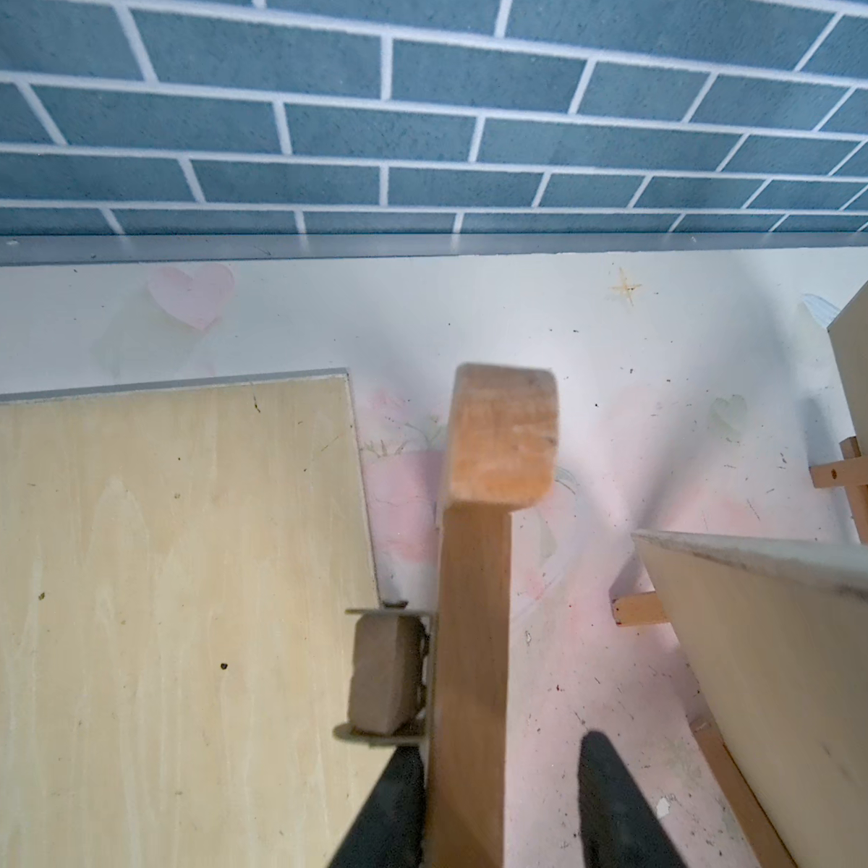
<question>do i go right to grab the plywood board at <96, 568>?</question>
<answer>no</answer>
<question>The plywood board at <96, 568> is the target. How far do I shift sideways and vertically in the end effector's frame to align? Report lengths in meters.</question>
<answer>left by 0.230, down by 0.085</answer>
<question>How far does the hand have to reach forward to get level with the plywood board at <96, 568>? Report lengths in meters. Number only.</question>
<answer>0.160</answer>
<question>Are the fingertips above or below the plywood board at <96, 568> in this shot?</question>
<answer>below</answer>
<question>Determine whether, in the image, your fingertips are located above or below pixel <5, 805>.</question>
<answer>above</answer>
